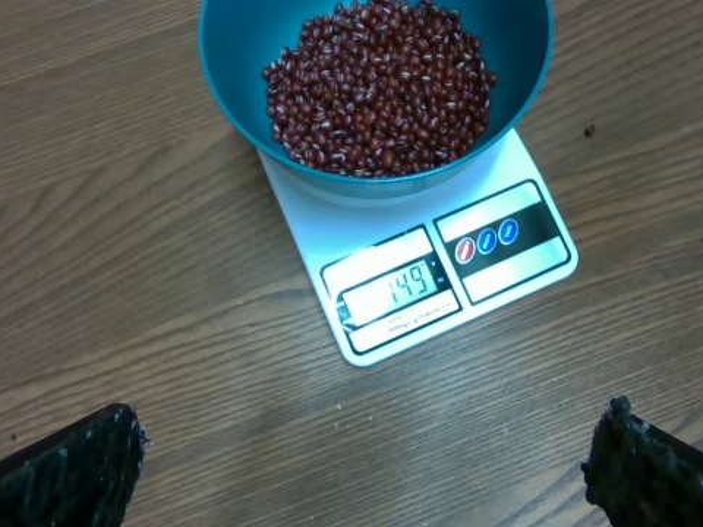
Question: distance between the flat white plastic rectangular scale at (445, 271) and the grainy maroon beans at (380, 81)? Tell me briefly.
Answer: Estimated: 11 centimetres.

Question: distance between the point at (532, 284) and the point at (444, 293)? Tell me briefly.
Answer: Estimated: 5 centimetres.

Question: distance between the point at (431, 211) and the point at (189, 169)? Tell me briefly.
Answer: Estimated: 16 centimetres.

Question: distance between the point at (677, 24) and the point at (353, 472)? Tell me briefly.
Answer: Estimated: 38 centimetres.

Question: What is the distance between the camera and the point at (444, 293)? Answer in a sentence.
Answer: The depth is 28 centimetres.

